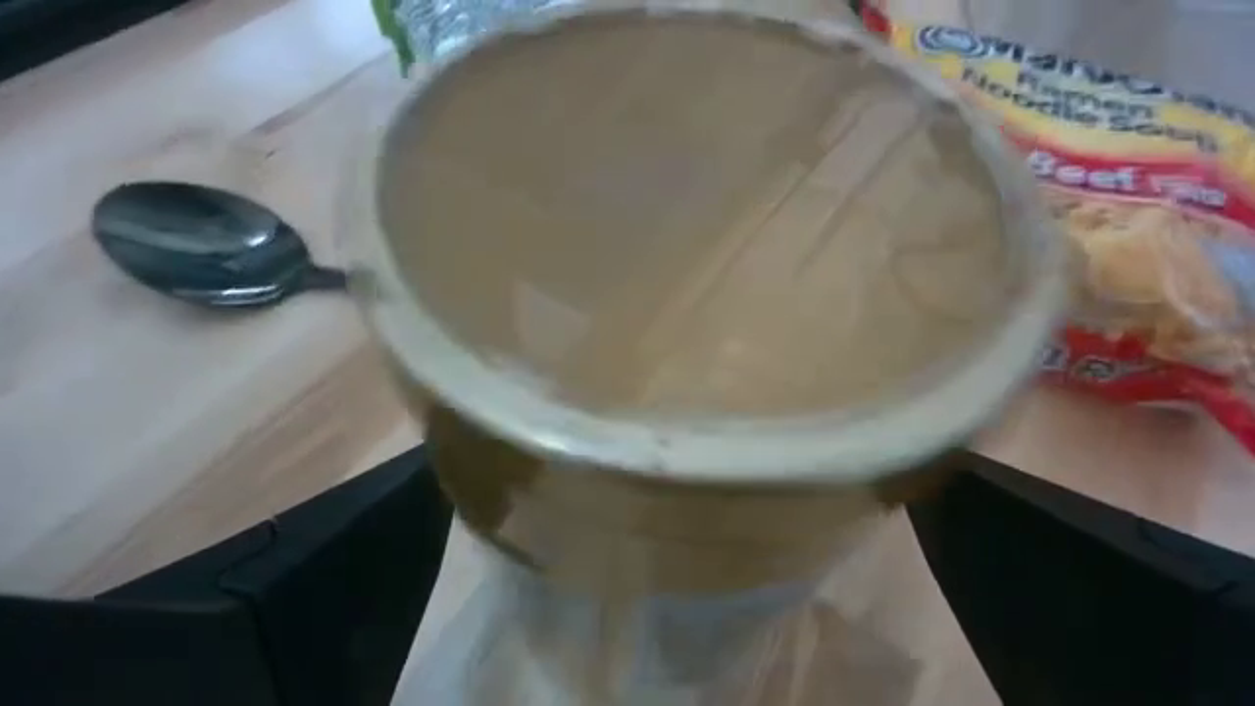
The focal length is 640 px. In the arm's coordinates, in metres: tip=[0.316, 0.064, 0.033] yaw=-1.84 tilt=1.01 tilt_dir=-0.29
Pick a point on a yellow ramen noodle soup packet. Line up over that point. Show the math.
Yellow ramen noodle soup packet: pixel (1134, 146)
Where the gripper would land: (670, 560)
Offset right in the image ~ 0.124 m
Offset up in the image ~ 0.096 m
Image right, in the arm's axes = (cos(yaw), sin(yaw)) = (cos(-1.84), sin(-1.84)) = (-0.266, -0.964)
Image up, in the arm's axes = (-sin(yaw), cos(yaw)) = (0.964, -0.266)
Move = offset right * image right + offset up * image up = 0.124 * (-0.266, -0.964) + 0.096 * (0.964, -0.266) = (0.060, -0.145) m
Target = tip + move = (0.316, 0.064) + (0.060, -0.145) = (0.376, -0.081) m
Length of the move = sqrt(0.060**2 + (-0.145)**2) = 0.157 m
Lined up already (within 0.02 m)? 0.157 >= 0.02, so no
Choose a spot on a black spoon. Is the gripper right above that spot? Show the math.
Black spoon: pixel (193, 238)
Where the gripper would land: (670, 560)
Offset right in the image ~ -0.125 m
Offset up in the image ~ 0.074 m
Image right, in the arm's axes = (cos(yaw), sin(yaw)) = (cos(-1.84), sin(-1.84)) = (-0.266, -0.964)
Image up, in the arm's axes = (-sin(yaw), cos(yaw)) = (0.964, -0.266)
Move = offset right * image right + offset up * image up = -0.125 * (-0.266, -0.964) + 0.074 * (0.964, -0.266) = (0.105, 0.101) m
Target = tip + move = (0.316, 0.064) + (0.105, 0.101) = (0.421, 0.165) m
Length of the move = sqrt(0.105**2 + 0.101**2) = 0.146 m
Lined up (within 0.02 m)? 0.146 >= 0.02, so no
